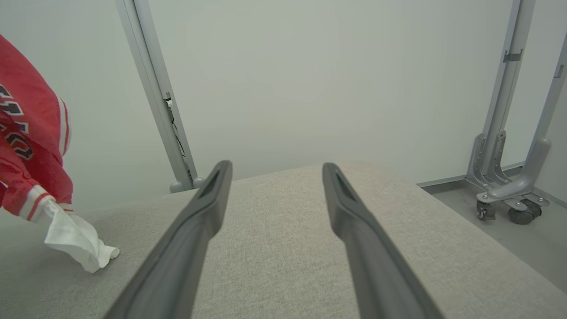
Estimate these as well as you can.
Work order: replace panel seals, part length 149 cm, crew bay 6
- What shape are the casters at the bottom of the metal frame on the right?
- The casters are round.
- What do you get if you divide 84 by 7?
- Dividing 84 by 7 gives 12.
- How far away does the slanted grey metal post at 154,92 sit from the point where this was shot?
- Around 57.6 cm.
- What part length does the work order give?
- 149 cm
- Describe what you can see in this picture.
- Two grey gripper fingers reach over a beige, fabric-like surface, with a red and white garment and something white and crumpled at the left, and pale panels and metal posts behind.
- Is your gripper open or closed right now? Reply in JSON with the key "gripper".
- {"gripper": "open"}
